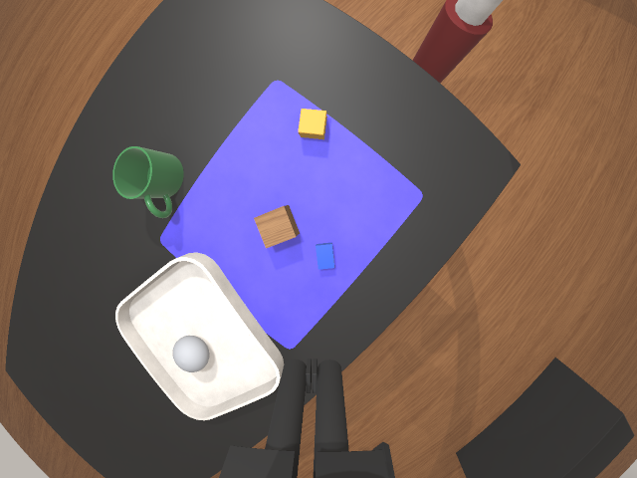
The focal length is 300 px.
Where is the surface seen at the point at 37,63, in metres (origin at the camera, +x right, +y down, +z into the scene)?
(-1.910, -1.193, 1.172)

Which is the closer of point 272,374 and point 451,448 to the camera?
point 272,374

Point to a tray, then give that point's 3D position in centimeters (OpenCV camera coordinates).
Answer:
[207,320], at (-18.6, 13.6, 47.5)

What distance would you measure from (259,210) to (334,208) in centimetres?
11.3

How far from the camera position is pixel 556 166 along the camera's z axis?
111.5 cm

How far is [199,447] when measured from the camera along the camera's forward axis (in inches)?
20.76

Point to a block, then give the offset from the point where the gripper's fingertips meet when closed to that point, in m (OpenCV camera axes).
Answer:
(324, 255), offset (0.013, -0.049, 0.274)

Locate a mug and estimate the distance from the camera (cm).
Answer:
(138, 173), 42.2 cm

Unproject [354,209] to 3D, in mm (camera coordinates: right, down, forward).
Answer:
(53, -43, 441)

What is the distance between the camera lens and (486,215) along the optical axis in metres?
1.171

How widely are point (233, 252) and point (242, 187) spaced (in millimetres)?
101

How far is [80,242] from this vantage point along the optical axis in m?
0.478

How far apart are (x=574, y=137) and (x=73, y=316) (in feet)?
6.688

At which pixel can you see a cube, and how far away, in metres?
(277, 226), 0.405 metres

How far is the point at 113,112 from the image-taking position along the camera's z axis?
17.33 inches

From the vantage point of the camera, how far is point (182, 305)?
475mm

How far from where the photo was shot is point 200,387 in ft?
1.629

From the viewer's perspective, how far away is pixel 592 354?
1226 millimetres

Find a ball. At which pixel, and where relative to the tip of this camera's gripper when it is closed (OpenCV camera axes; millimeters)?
(190, 354), offset (-197, 108, 264)

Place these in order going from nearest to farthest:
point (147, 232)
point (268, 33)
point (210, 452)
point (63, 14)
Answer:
point (268, 33) < point (147, 232) < point (210, 452) < point (63, 14)

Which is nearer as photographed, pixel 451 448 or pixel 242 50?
pixel 242 50

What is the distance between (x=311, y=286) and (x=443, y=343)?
1068mm
